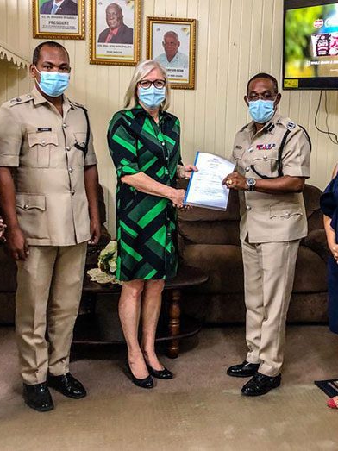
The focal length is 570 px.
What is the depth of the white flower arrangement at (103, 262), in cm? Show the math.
Edges: (112, 239), (112, 284)
Real size ≈ 23.8 cm
Size in the image = 284 - 239 = 45 px
Depth = focal length * real size / size in the image = 570 * 23.8 / 45 = 301.5 cm
